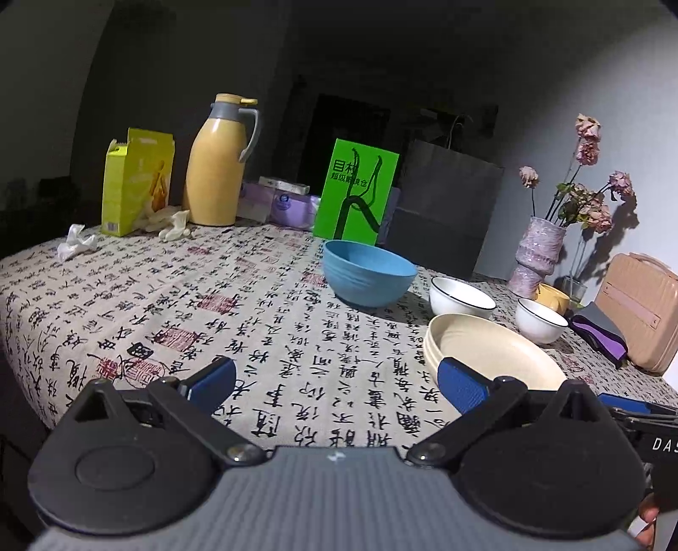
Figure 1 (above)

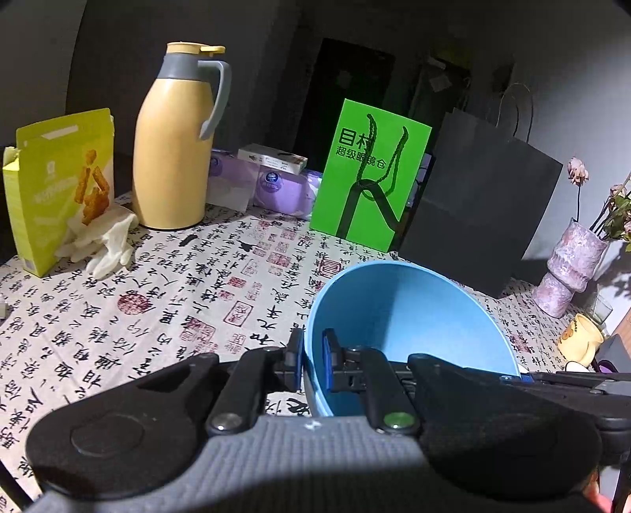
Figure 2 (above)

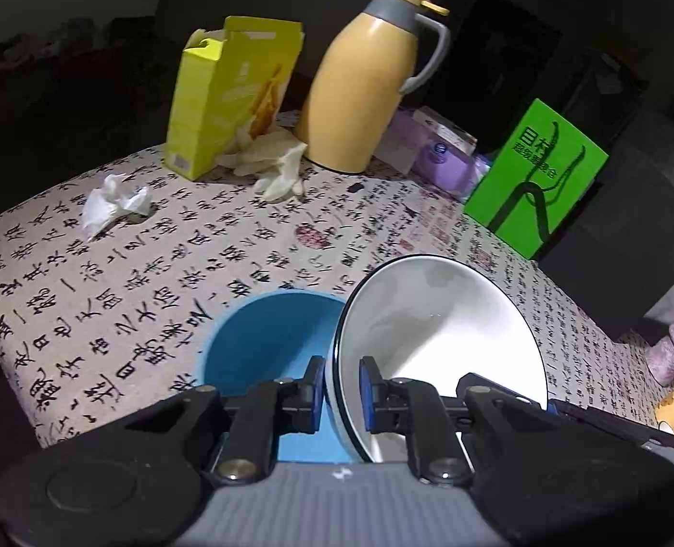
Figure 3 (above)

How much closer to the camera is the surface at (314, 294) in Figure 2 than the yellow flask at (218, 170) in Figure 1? 22.9cm.
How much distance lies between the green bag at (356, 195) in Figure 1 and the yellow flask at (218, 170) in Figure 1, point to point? ~36.6cm.
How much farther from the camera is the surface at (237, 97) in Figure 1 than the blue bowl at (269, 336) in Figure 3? 37.4cm.
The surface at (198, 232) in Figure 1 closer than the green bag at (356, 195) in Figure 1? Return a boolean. True
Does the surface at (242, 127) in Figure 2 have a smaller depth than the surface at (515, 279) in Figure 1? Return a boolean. False
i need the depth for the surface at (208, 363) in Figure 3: ~18.8cm.
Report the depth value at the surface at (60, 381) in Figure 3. ~19.2cm.
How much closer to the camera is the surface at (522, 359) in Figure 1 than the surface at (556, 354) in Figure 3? 9.0cm.
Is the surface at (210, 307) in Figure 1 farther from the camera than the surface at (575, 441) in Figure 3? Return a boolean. True
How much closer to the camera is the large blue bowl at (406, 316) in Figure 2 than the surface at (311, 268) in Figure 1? 37.8cm.
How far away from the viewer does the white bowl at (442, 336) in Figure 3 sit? ~18.9cm.
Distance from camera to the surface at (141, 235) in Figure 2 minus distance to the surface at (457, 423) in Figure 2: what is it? ~37.6cm.
